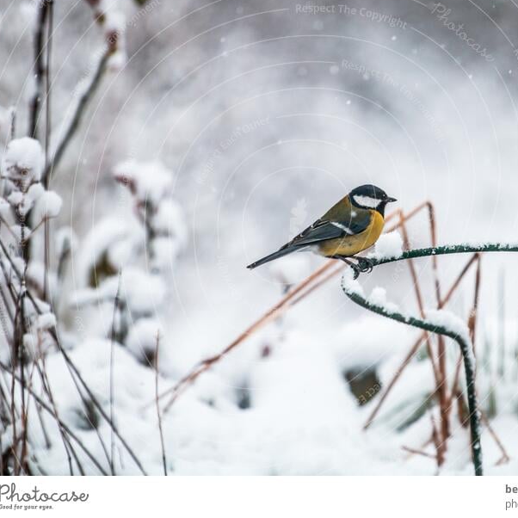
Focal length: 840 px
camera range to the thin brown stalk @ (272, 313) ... 802 millimeters.
